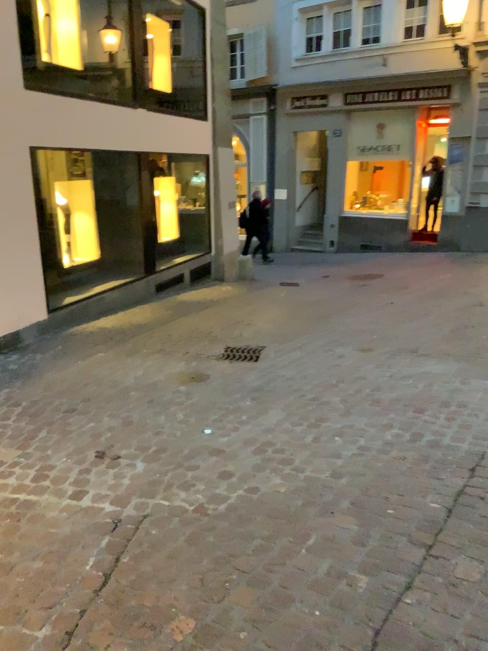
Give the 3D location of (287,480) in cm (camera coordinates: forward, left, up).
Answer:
(272, -22, -81)

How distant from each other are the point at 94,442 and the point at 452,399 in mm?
2355

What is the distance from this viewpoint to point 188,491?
8.77 ft

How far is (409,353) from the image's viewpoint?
477 cm

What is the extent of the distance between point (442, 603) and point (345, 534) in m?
0.49

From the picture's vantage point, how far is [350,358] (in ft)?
15.5

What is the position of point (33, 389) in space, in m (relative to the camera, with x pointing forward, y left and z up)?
(4.06, 1.58, -0.53)

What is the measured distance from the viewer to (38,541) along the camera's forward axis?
7.48 feet

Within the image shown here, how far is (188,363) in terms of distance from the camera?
473cm

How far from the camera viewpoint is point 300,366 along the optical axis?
461cm

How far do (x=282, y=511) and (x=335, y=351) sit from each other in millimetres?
2676

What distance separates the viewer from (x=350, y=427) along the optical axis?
10.9 feet

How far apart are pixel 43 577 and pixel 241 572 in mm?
759

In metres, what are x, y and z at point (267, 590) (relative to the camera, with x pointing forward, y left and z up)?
(1.95, -0.09, -0.98)

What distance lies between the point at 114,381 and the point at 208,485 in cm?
178

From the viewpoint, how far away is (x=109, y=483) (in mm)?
2754

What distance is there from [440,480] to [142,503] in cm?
143

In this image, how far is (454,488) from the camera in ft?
8.28
